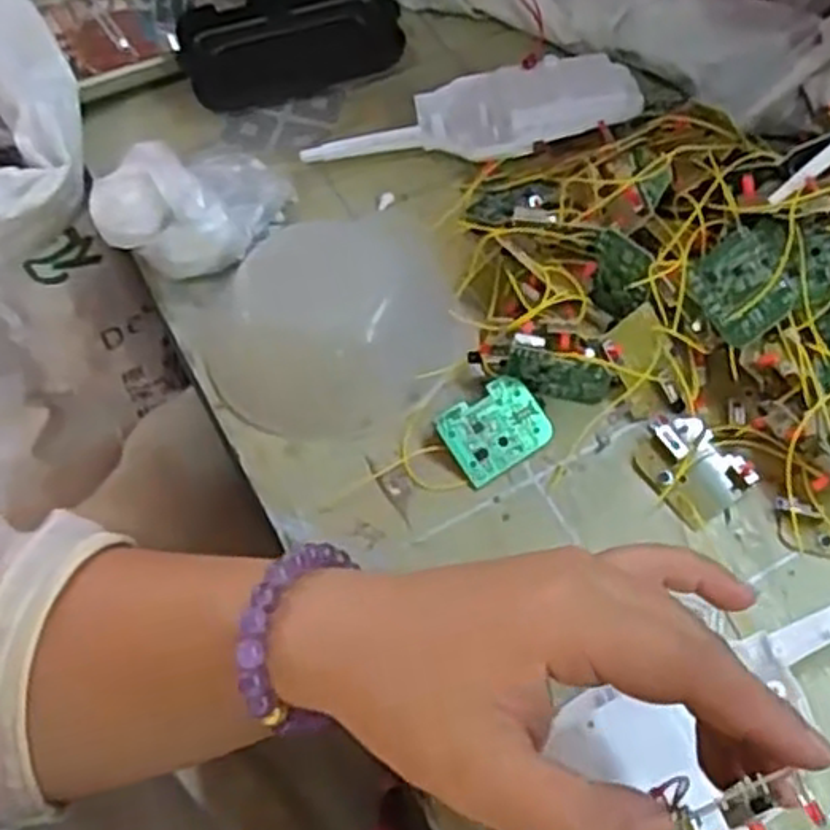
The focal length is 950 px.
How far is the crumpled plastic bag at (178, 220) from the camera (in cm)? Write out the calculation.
Opposite edges: (89, 198), (292, 198)
Real span ≈ 9.1 cm
Span in pixels = 292 − 89 = 203 px
Distance from the camera = focal length × real span ÷ span in pixels = 950 × 9.1 ÷ 203 = 42.6 cm
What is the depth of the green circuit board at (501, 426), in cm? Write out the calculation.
Opposite edges: (451, 457), (538, 401)
Real span ≈ 4.3 cm
Span in pixels = √((538 − 451)² + (457 − 401)²) = 103 px
Distance from the camera = focal length × real span ÷ span in pixels = 950 × 4.3 ÷ 103 = 39.7 cm
